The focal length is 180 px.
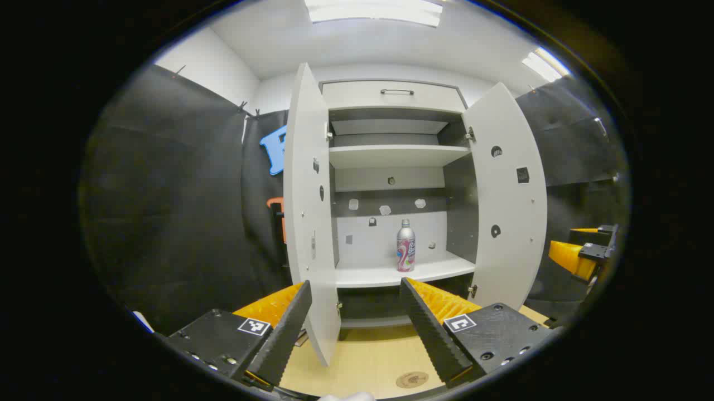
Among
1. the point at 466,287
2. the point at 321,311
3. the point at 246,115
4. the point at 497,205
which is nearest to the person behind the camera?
the point at 321,311

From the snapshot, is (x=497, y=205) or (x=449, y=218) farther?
(x=449, y=218)

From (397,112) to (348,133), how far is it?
0.870 feet

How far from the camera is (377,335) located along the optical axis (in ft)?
1.691

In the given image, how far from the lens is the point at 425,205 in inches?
28.31

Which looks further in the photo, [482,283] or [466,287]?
[466,287]

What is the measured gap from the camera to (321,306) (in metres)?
0.280

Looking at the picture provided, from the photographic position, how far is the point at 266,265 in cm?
92.7

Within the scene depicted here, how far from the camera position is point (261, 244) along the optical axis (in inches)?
36.66

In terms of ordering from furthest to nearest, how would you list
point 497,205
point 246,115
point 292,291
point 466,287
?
1. point 246,115
2. point 466,287
3. point 497,205
4. point 292,291

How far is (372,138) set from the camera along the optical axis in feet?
2.400

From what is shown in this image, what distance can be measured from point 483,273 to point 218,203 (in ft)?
3.792

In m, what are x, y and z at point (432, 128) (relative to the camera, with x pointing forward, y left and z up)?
(0.634, -0.320, 0.355)

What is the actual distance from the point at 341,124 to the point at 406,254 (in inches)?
22.35

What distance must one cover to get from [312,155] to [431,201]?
1.915ft

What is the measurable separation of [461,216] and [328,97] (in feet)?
2.185

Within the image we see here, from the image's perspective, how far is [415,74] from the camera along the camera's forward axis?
4.121ft

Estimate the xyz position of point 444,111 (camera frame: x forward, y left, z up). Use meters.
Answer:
(0.473, -0.300, 0.351)

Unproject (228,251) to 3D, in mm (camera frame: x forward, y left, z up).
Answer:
(729, 668, -288)

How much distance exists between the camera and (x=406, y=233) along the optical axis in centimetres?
53.5

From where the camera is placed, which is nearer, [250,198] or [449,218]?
[449,218]

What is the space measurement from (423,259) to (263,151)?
3.560 ft

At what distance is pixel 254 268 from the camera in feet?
2.900
